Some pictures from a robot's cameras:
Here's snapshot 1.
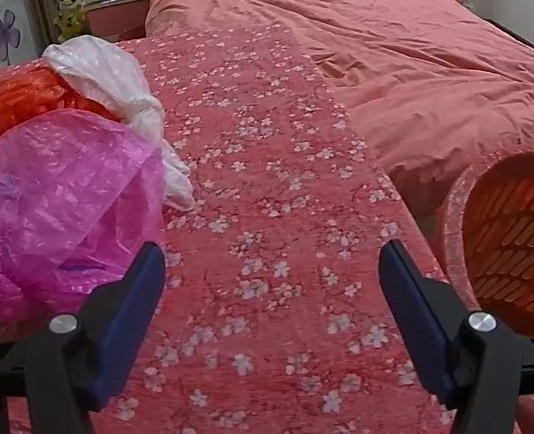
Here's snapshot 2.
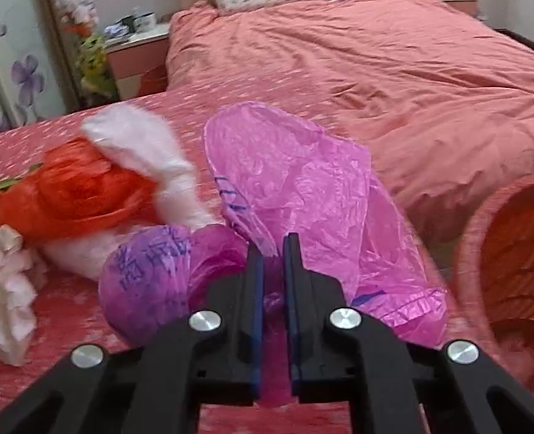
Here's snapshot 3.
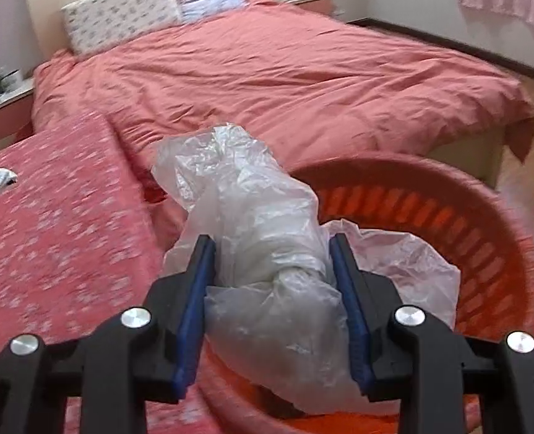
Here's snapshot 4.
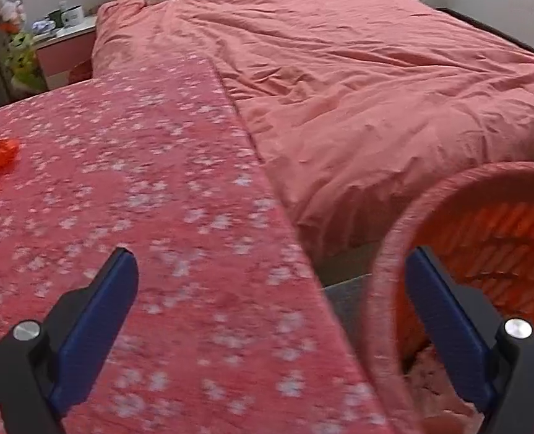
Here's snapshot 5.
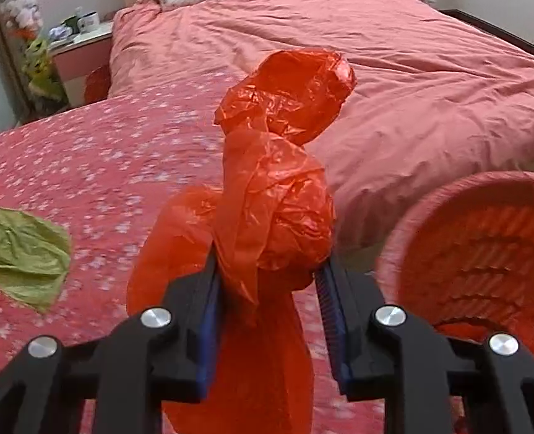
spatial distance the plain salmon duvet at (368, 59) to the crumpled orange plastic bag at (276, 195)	114.0cm
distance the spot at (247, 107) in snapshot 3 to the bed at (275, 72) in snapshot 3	27.3cm
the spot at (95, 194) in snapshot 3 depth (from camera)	36.9cm
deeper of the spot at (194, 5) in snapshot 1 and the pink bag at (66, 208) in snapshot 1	the spot at (194, 5) in snapshot 1
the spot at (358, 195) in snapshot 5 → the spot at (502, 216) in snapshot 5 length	35.3cm
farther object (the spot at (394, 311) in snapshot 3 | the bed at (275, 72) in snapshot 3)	the bed at (275, 72) in snapshot 3
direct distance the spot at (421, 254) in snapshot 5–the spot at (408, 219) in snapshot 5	4.3cm
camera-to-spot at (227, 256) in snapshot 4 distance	22.0cm
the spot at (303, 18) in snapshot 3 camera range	169.8cm
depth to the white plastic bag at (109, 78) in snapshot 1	25.2cm
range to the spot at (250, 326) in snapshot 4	18.7cm
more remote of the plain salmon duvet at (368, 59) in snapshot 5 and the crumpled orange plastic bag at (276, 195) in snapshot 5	the plain salmon duvet
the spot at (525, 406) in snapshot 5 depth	5.0cm
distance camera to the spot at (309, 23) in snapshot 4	127.7cm
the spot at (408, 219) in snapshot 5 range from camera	29.3cm
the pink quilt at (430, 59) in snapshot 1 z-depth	99.9cm
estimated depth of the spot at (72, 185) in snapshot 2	24.1cm
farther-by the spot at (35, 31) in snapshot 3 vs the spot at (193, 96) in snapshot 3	64.3cm
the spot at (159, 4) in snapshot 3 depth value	192.8cm
